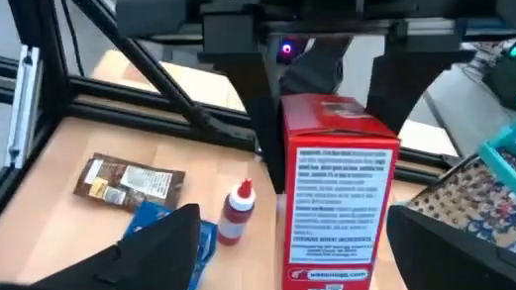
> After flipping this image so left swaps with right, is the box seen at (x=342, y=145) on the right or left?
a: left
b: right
a
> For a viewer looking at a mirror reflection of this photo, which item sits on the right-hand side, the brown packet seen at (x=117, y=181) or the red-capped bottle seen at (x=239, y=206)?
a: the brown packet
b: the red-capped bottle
a
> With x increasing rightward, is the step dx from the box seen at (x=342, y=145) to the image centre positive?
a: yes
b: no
b
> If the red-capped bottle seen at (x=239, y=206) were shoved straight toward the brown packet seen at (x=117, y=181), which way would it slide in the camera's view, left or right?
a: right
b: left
b
